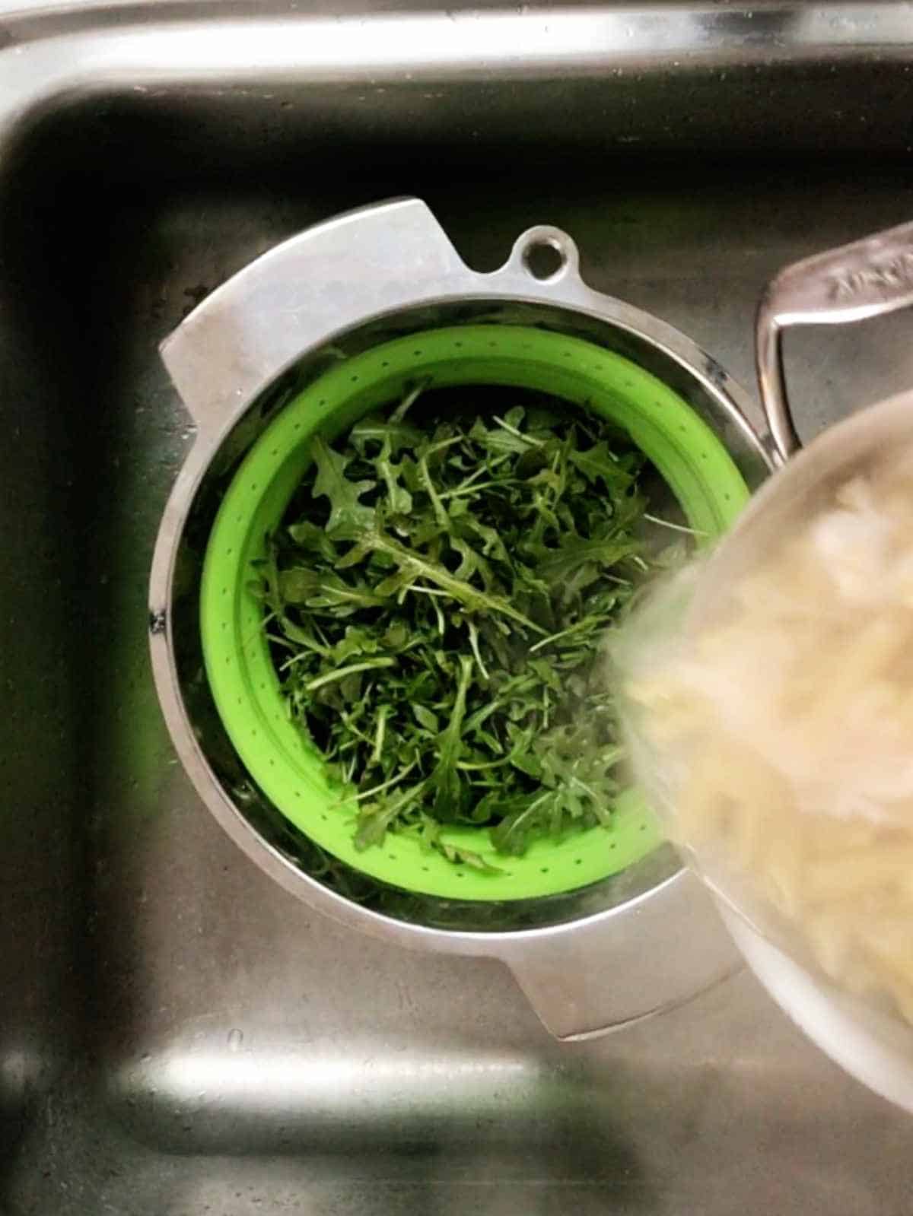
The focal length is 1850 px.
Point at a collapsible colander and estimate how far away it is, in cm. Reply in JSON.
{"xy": [380, 344], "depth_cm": 66.9}
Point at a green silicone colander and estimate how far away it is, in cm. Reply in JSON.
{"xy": [268, 505], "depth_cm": 69.2}
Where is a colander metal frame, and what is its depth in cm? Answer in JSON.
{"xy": [423, 290], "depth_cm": 64.2}
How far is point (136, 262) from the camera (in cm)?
74.3
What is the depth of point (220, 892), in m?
0.76
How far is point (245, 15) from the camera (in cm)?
65.7
